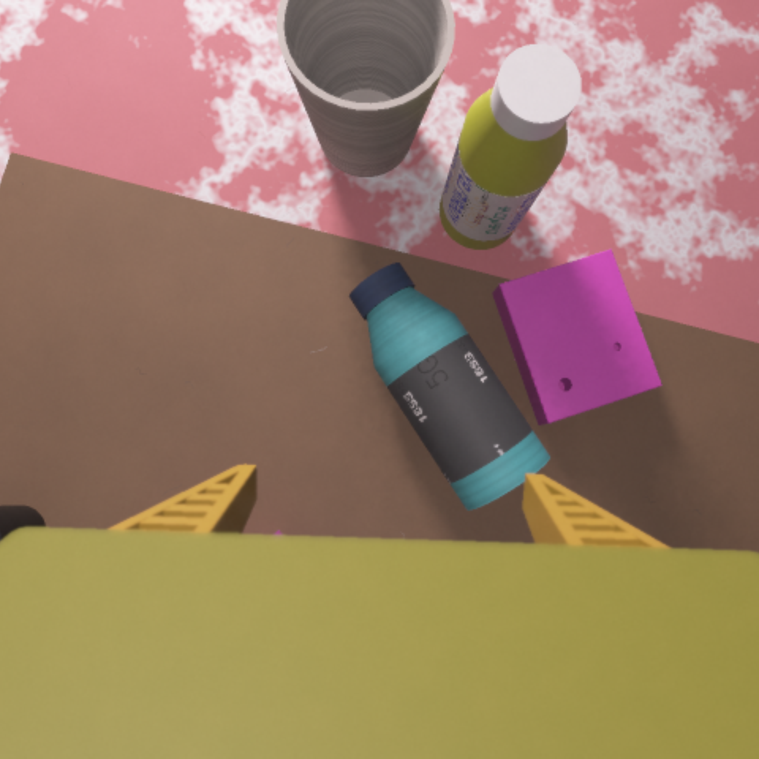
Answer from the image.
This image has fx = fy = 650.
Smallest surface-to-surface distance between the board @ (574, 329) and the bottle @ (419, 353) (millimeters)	11 millimeters
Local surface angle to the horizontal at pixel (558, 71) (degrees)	0°
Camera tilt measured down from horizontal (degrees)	83°
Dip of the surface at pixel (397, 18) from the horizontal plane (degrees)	83°
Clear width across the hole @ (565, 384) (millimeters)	7 millimeters
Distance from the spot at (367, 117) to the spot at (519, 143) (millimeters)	66 millimeters
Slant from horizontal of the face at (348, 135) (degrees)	83°
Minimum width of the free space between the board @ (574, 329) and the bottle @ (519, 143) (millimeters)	24 millimeters
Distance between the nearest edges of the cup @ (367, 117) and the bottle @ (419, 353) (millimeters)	54 millimeters
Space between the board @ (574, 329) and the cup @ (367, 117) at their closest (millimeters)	83 millimeters
